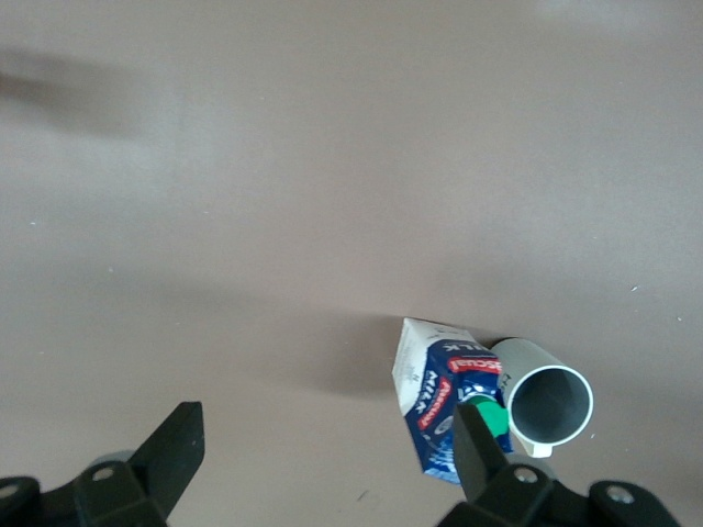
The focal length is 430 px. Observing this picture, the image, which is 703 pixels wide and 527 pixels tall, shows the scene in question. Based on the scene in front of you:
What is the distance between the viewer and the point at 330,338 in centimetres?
49.6

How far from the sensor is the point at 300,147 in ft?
1.533

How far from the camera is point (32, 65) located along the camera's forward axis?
456 millimetres

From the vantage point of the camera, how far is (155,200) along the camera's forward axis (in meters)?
0.475

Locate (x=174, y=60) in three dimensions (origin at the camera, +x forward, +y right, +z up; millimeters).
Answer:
(455, -195, 224)

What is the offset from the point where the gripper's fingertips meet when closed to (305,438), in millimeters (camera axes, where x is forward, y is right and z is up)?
(348, -49, -144)

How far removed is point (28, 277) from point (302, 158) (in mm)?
346

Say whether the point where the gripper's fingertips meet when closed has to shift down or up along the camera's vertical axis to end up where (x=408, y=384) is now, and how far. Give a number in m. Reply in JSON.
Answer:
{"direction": "down", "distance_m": 0.051}

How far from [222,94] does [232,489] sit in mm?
465

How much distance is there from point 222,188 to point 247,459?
1.069 feet

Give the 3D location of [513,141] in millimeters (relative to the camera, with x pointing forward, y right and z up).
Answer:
(466, 174, 140)

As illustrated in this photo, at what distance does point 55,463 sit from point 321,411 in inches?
13.17

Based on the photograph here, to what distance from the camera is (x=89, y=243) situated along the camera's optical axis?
481mm

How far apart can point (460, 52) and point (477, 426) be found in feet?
1.423

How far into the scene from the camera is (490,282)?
0.487 metres

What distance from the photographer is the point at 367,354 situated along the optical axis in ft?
1.635

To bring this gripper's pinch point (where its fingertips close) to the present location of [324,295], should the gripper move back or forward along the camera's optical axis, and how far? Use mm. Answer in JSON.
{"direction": "forward", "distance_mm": 325}

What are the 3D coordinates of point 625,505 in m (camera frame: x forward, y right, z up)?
(0.092, 0.059, -0.052)

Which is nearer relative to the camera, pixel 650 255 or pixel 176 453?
pixel 176 453

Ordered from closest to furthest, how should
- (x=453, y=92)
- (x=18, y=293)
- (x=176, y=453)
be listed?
(x=176, y=453), (x=453, y=92), (x=18, y=293)

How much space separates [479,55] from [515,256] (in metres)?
0.223

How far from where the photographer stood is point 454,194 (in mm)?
474

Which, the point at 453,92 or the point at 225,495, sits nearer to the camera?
the point at 453,92

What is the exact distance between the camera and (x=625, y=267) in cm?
48.5

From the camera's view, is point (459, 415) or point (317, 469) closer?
point (459, 415)

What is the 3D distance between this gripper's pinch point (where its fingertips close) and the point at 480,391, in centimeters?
17.9

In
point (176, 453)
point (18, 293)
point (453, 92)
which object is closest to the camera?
point (176, 453)
